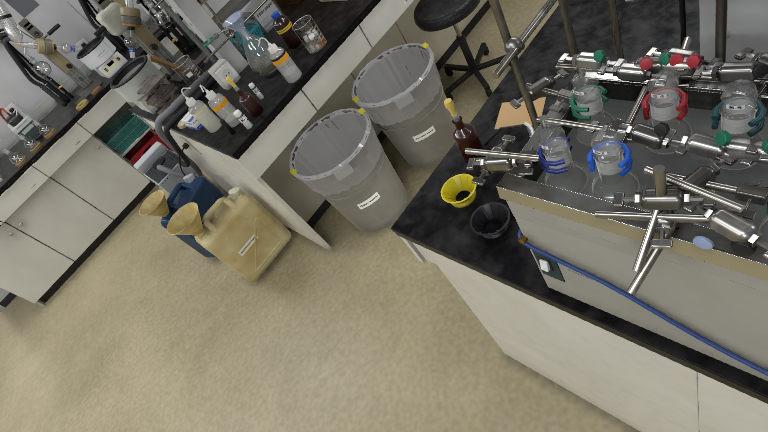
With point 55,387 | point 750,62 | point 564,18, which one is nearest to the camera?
point 750,62

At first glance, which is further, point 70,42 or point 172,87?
point 70,42

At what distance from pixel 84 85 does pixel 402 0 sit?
8.706 feet

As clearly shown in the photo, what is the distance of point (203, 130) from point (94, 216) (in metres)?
2.07

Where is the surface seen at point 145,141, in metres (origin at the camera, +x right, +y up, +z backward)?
(-2.003, 0.626, -3.998)

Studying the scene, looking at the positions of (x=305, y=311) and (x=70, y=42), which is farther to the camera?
(x=70, y=42)

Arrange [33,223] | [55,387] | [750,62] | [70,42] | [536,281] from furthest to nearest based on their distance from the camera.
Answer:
[70,42]
[33,223]
[55,387]
[536,281]
[750,62]

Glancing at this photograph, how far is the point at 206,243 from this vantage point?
235.9 cm

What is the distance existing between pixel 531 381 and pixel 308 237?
1.40 m

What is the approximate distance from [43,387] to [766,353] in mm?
3665

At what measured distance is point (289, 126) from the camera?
2041 mm

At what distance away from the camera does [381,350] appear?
1.99 metres

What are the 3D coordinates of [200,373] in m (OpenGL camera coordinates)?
(-0.930, -0.799, -2.413)

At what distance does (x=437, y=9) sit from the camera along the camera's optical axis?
2355mm

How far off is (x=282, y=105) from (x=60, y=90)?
2816mm

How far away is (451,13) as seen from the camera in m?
2.29

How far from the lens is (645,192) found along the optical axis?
1.764 feet

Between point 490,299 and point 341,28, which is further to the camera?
point 341,28

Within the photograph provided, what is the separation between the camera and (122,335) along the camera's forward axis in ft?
9.60

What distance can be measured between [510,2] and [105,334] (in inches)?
131.59

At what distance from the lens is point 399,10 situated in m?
2.26

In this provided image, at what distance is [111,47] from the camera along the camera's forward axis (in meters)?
3.46

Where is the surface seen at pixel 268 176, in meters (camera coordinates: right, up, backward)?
(-0.582, 0.199, -2.397)
